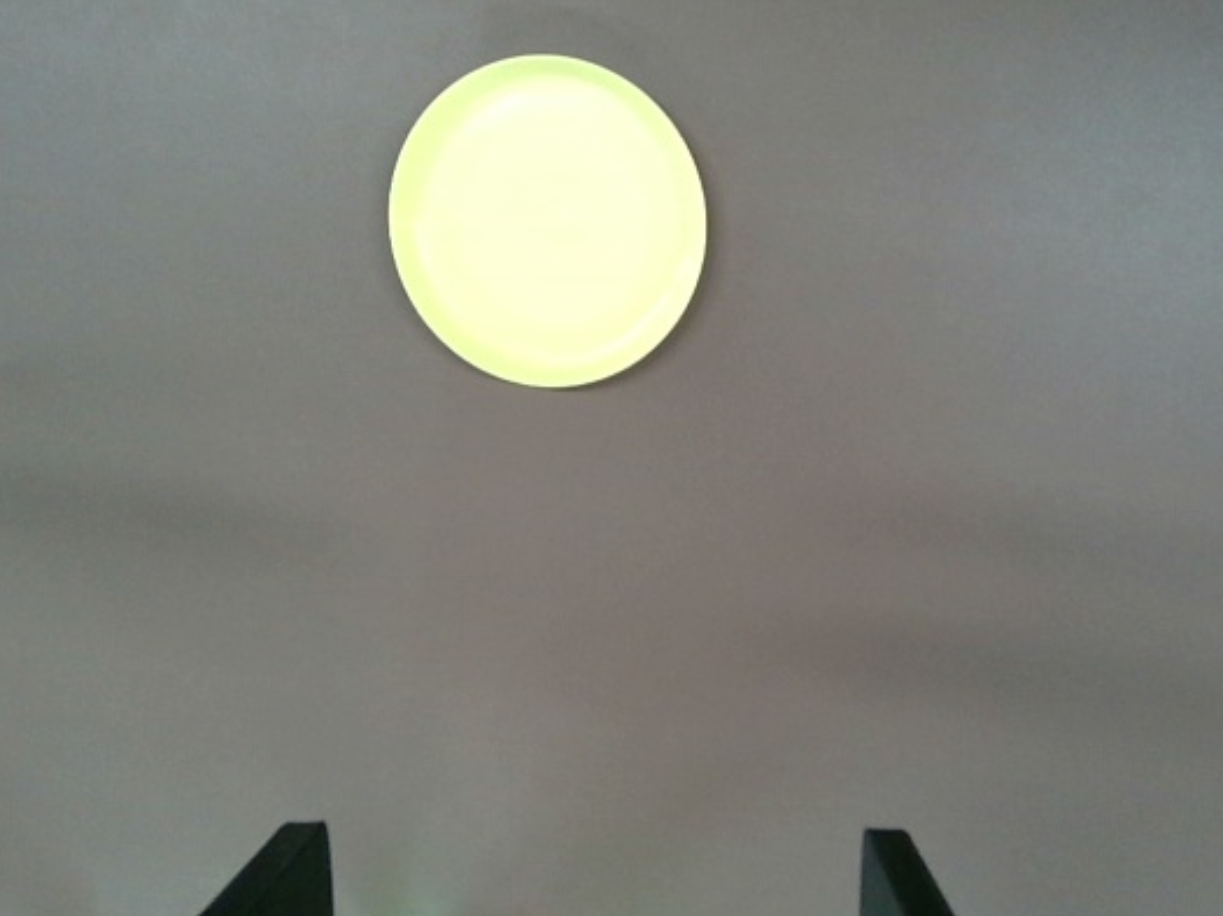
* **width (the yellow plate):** 0.19 meters
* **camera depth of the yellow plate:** 0.53 meters
